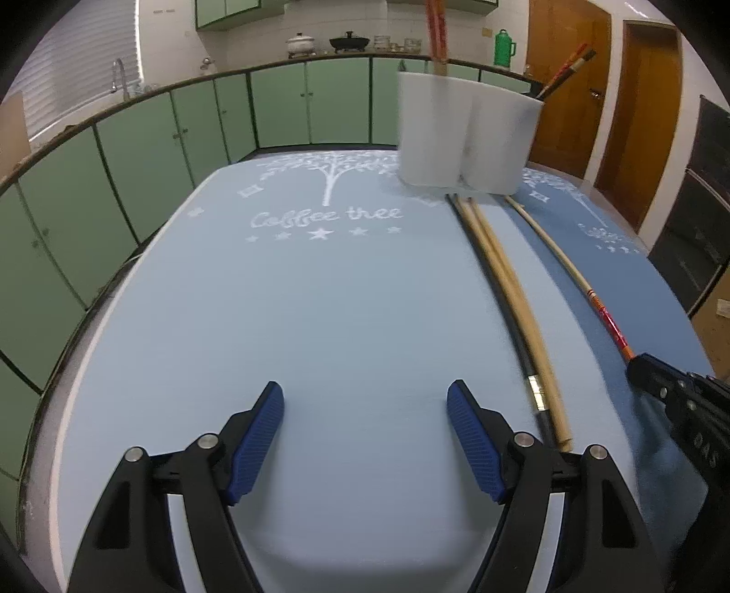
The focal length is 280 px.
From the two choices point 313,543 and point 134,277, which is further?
point 134,277

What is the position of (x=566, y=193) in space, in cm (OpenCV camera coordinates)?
(29.8, -17.3, 30.8)

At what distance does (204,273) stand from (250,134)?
88.40 inches

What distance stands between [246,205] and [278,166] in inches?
4.33

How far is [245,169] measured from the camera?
1.065ft

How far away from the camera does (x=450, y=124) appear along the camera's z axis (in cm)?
21.7

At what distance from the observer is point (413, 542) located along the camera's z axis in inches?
3.22

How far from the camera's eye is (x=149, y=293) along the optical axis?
0.559ft

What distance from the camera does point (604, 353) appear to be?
0.136 metres

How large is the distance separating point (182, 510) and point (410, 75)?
343 mm

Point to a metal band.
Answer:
(534, 388)

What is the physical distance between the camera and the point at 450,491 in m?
0.096

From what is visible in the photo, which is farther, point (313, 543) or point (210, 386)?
point (210, 386)

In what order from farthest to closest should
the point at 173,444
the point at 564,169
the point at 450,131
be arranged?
the point at 564,169, the point at 450,131, the point at 173,444

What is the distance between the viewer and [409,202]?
0.246m

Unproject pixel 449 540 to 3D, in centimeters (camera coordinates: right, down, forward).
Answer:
(3.4, 9.3, 8.1)

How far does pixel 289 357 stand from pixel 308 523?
3.25 inches

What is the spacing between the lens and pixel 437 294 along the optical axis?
0.169 metres
